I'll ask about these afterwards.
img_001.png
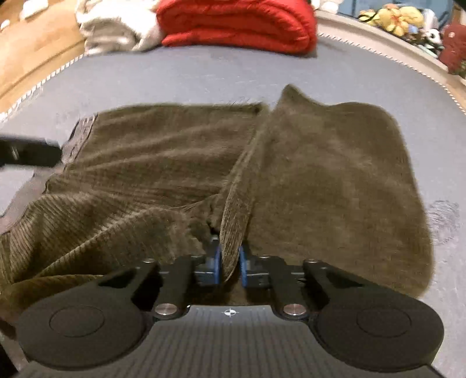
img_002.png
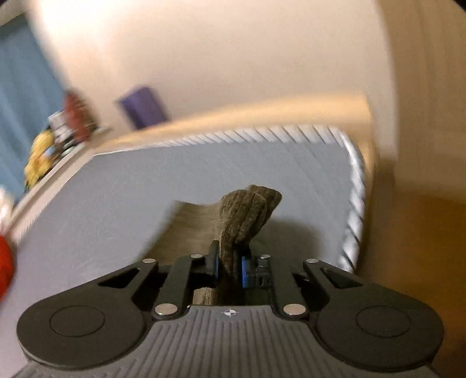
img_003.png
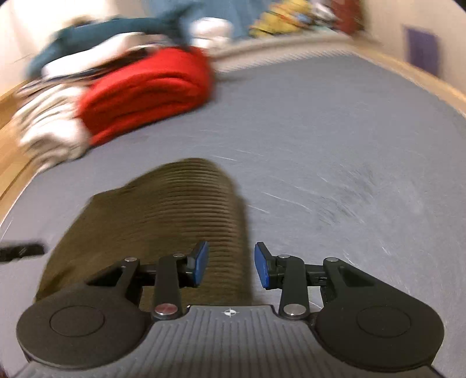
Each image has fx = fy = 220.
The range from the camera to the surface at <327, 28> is 99.6 centimetres.
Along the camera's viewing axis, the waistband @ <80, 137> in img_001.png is 26.2 centimetres out.
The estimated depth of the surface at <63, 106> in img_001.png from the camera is 46.0 centimetres.
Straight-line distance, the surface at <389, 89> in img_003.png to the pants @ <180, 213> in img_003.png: 81.4 centimetres.
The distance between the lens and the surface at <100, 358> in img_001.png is 3.4 centimetres.
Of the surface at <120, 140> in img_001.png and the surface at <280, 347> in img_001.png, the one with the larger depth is the surface at <120, 140> in img_001.png.
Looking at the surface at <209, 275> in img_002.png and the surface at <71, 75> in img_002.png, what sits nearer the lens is the surface at <209, 275> in img_002.png.
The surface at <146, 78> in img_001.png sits 47.4 centimetres from the camera.
